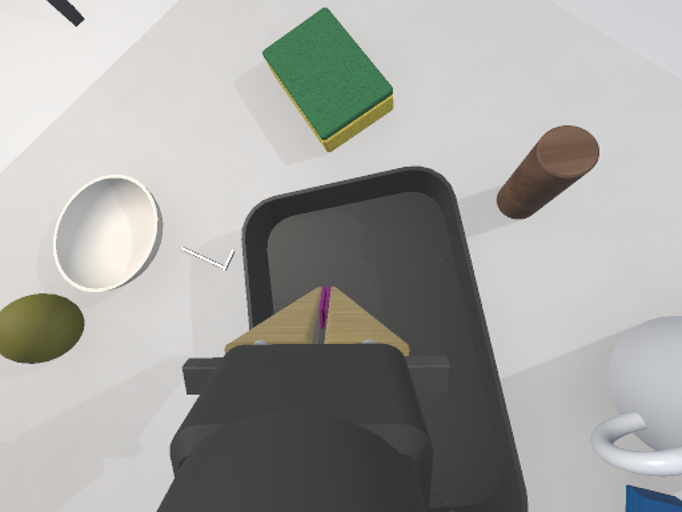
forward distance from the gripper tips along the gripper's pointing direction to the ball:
0.062 m.
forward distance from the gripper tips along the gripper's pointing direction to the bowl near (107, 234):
0.137 m.
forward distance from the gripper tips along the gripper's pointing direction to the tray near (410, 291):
0.070 m.
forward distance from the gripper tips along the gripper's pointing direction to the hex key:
0.109 m.
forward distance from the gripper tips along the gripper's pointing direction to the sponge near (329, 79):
0.135 m.
